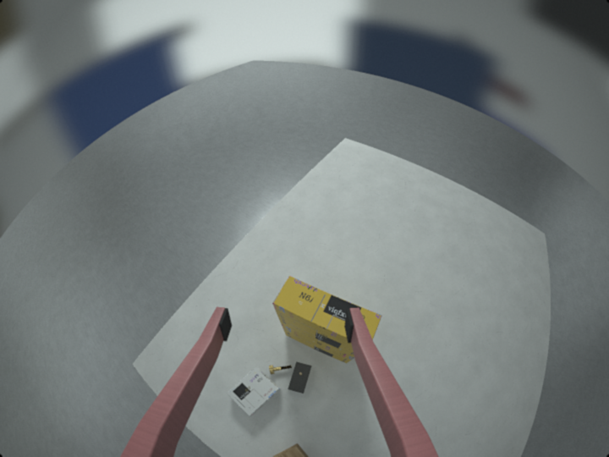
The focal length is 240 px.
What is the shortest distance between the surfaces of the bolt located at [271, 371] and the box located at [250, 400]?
About 0.8 centimetres.
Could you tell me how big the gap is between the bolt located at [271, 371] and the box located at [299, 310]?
About 5.2 centimetres.
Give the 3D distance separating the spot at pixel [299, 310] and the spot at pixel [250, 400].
About 23.5 centimetres.
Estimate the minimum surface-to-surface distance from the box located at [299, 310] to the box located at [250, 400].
About 9.1 centimetres.
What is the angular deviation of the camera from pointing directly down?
About 38 degrees.
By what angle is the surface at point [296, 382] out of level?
About 0 degrees.
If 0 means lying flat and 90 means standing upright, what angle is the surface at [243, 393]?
About 0 degrees.
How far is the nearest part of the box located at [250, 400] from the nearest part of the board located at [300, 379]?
About 1.4 centimetres.
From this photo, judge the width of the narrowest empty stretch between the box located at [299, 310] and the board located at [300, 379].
About 3.5 centimetres.
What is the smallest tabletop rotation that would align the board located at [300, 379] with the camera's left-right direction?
About 74 degrees.
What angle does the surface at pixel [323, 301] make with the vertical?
About 90 degrees.
